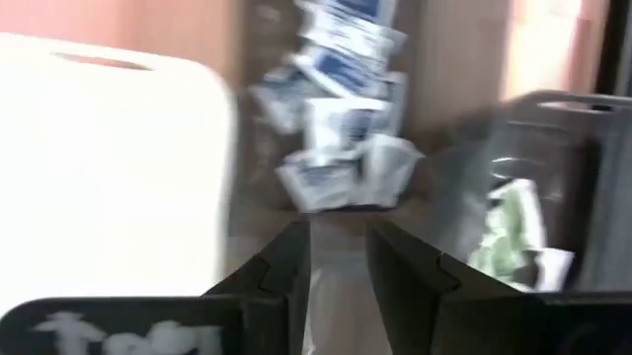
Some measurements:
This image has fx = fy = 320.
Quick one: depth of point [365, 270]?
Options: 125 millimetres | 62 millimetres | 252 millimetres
252 millimetres
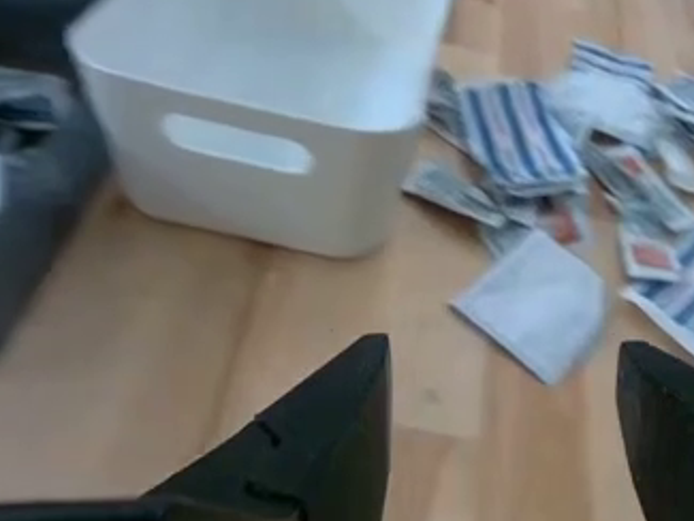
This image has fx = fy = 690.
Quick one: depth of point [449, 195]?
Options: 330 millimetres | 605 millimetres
330 millimetres
